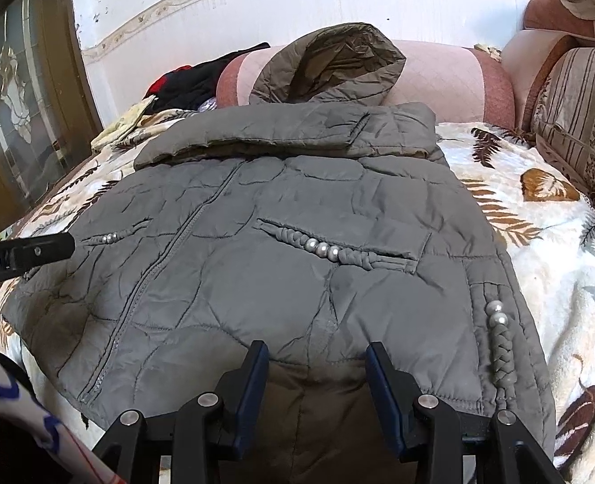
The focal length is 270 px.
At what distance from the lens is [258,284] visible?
176mm

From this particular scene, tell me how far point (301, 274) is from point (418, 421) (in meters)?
0.127

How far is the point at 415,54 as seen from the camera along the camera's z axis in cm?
51.3

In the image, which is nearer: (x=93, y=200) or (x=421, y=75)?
(x=93, y=200)

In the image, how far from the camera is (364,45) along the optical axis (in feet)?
1.495

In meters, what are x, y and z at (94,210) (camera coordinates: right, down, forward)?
(-0.317, -0.060, 0.340)

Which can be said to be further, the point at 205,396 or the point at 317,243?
the point at 317,243

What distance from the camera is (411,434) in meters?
0.057

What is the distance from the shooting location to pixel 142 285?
0.616ft

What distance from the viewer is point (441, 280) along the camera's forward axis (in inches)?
5.98

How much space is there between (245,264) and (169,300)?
6.0cm

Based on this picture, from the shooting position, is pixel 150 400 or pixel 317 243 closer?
pixel 150 400

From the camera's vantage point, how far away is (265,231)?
0.740 ft

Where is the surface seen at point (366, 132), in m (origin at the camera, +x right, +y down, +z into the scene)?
(0.089, -0.148, 0.338)

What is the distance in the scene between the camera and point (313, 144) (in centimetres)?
32.3

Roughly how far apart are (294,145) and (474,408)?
32.4 cm

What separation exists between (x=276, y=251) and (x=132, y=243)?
158mm
